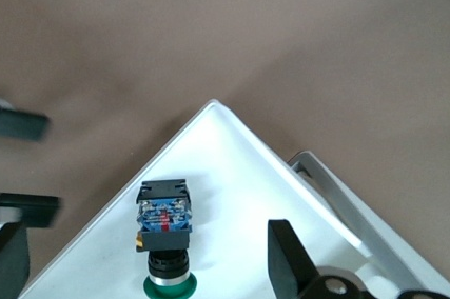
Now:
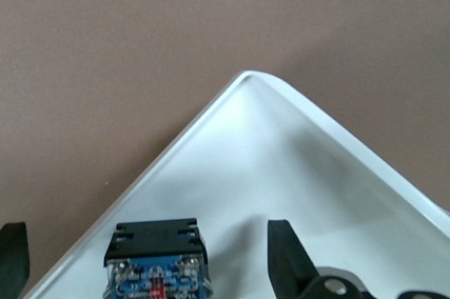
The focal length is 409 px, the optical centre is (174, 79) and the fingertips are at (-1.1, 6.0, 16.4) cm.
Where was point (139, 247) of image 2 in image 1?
[154, 194]
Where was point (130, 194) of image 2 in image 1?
[147, 168]
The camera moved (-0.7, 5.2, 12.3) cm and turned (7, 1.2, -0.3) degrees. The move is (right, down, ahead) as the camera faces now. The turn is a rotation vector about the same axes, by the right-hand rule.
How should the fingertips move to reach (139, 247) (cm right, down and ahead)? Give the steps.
Same point in image 1: (154, 194)
Lens distortion: small
Corrected for the turn = (154, 194) rotated by (-7, -1.2, 0.3) degrees = (144, 250)
Shift in x = 144 - 139 = 5 px, too small to triangulate
Depth ~ 14.3 cm
Right of the camera = (x - centre x) * depth / focal length = (139 - 174) * 14.3 / 409 = -1.2 cm
Down from the camera = (y - centre y) * depth / focal length = (247 - 79) * 14.3 / 409 = 5.9 cm
Offset = (right, down, depth) - fingertips = (-1.2, 5.9, 14.3) - (-1.1, 6.0, 16.4) = (-0.1, -0.1, -2.1) cm
Between the fingers? yes
